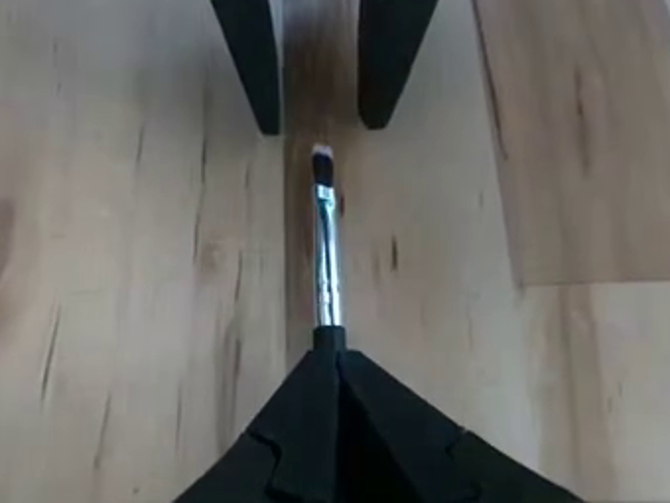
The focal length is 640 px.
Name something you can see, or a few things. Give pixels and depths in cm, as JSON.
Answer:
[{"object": "thin makeup brush", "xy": [328, 245], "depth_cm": 12.9}]

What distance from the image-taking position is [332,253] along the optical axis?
12.8 centimetres

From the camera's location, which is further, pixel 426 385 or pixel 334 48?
pixel 334 48

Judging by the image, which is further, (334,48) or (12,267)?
(334,48)

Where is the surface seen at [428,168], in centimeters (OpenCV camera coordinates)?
(1.9, -1.7, 13.6)

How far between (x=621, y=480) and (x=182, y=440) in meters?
0.077

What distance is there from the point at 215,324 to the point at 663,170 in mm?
96

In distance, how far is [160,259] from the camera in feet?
0.417

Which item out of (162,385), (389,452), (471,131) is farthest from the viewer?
(471,131)

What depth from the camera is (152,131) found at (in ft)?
0.456

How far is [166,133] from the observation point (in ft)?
0.456

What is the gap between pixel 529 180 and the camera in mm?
136

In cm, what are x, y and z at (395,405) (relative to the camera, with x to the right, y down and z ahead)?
(0.8, 2.0, 8.3)

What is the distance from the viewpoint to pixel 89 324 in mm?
121

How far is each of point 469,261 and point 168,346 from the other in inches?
2.39

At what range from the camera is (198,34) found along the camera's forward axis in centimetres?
15.0

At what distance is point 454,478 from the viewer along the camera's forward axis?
0.214ft
